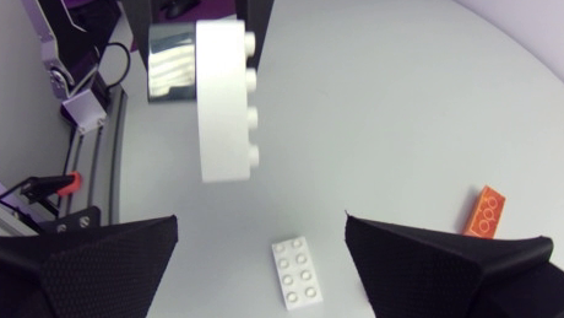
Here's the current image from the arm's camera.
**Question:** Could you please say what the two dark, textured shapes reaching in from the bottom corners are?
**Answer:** They appear to be the fingers of the gripper that the camera is mounted on.

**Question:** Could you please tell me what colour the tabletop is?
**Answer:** The tabletop is a pale grey-white.

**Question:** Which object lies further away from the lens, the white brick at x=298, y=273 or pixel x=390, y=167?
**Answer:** Pixel x=390, y=167 is further.

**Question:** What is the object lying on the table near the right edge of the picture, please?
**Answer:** A toy building brick

